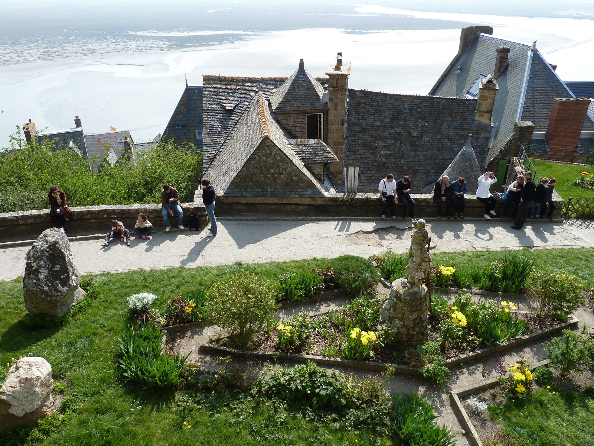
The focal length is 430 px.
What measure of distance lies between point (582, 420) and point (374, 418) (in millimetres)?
3522

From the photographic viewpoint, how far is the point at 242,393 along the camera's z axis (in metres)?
7.48

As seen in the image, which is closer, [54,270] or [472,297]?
[54,270]

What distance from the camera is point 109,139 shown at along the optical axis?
41.6 meters

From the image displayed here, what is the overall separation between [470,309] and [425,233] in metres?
2.48

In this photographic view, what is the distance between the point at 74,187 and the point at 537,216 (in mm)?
16481

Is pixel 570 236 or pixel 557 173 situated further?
pixel 557 173

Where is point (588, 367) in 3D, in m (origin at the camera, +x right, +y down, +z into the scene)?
(5.63, 2.78, 8.22)

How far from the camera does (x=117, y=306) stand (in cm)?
930

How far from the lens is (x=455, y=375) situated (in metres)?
8.07

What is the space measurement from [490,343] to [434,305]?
4.19 feet

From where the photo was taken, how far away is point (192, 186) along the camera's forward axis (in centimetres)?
1928

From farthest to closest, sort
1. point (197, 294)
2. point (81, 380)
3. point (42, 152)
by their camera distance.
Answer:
point (42, 152), point (197, 294), point (81, 380)

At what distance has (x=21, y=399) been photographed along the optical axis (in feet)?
21.1

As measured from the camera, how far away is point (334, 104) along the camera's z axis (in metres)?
19.1

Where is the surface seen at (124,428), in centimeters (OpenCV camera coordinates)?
(-273, 325, 673)

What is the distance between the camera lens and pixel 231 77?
2211 centimetres

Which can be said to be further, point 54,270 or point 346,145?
point 346,145

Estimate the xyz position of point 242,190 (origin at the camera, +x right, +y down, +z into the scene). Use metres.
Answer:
(-1.80, -1.07, 14.03)

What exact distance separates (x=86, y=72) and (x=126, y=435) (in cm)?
7776

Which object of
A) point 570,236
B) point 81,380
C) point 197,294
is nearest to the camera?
point 81,380

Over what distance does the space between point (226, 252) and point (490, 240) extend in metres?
7.78

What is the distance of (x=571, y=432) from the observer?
22.9ft
